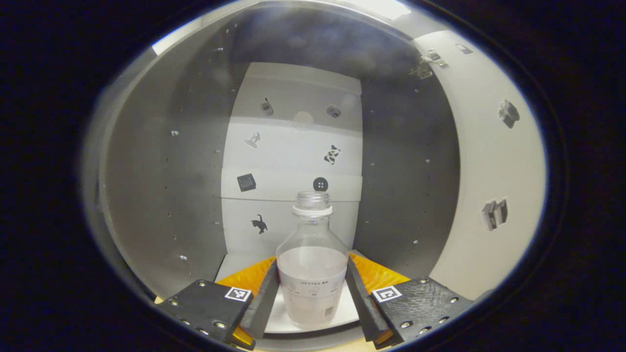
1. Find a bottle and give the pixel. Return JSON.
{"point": [312, 264]}
